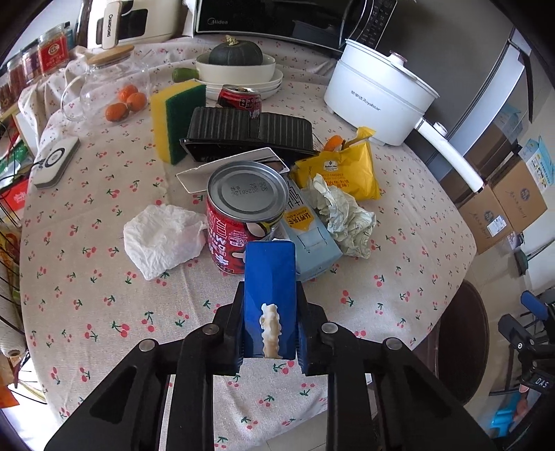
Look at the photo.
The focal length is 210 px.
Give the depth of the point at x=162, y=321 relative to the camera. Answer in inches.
5.8 in

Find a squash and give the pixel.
x=236, y=53

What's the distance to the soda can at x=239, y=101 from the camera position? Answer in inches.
8.1 in

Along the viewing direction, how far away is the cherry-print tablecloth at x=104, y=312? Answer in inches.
5.3 in

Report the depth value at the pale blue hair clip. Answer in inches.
Not in view

